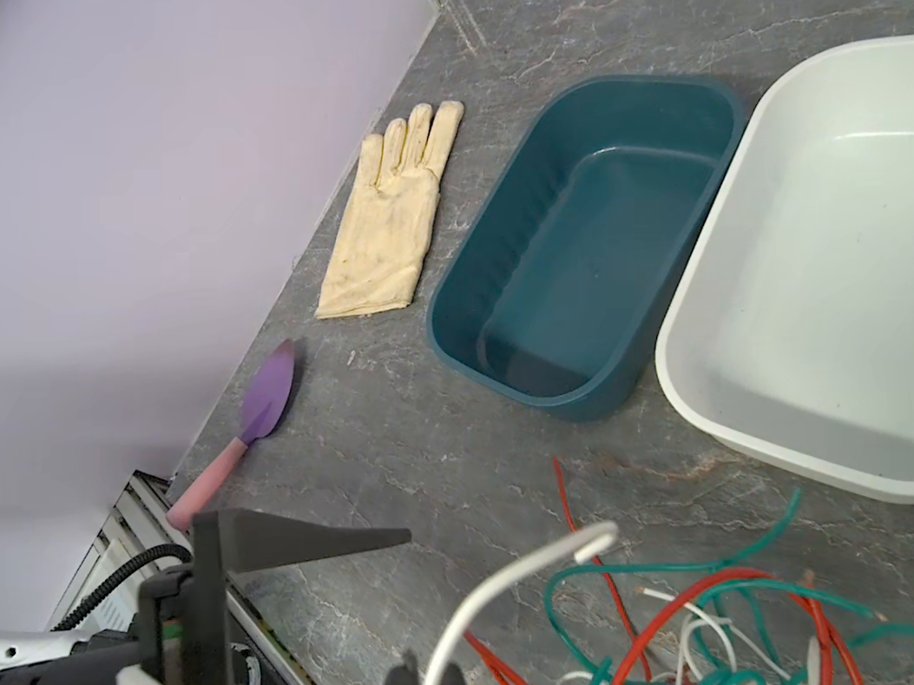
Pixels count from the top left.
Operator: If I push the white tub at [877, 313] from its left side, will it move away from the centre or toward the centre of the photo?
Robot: away from the centre
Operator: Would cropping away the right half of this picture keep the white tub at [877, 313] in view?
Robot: no
